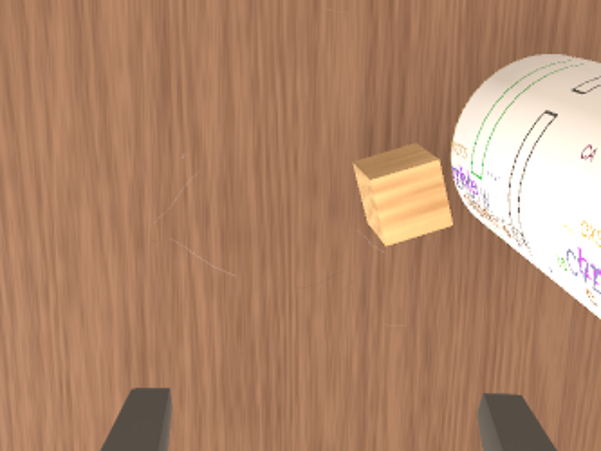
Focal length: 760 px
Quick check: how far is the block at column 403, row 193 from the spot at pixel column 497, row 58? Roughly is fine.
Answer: about 60 mm
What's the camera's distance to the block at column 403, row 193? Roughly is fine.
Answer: about 243 mm
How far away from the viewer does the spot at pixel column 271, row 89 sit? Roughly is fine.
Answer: about 248 mm
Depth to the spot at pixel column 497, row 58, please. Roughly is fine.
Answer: about 258 mm
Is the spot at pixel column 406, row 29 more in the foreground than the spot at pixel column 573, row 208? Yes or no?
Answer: no
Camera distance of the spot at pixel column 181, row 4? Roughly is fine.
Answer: about 234 mm
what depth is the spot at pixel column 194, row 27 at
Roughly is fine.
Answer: about 237 mm
